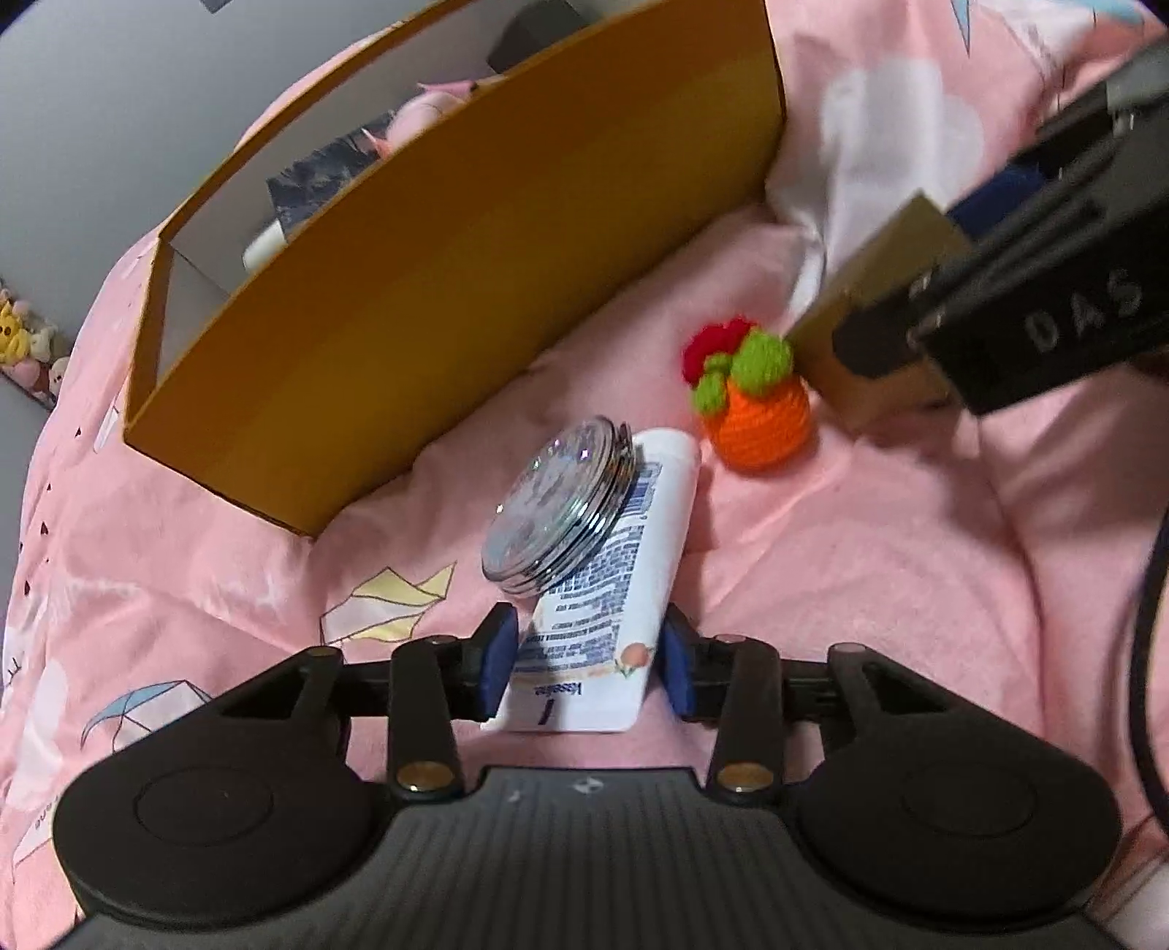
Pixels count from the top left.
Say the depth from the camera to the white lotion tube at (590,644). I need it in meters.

~0.138 m.

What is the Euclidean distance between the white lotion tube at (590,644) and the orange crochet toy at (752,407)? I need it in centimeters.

~9.5 cm.

